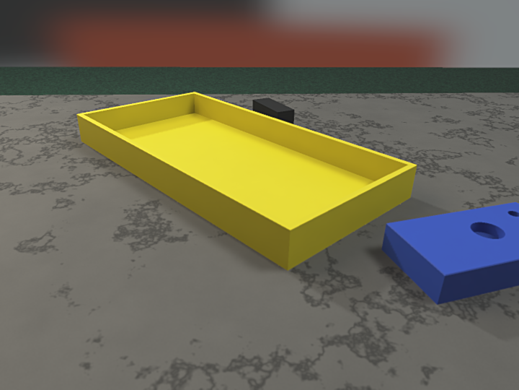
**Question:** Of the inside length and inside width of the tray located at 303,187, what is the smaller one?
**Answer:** Roughly 14 cm.

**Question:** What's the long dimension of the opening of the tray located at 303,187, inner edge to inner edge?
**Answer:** Roughly 29 cm.

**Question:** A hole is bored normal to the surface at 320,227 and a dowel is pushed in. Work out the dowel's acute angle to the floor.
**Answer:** Roughly 0 deg.

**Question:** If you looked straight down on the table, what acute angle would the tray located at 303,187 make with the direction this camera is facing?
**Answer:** Roughly 44 deg.

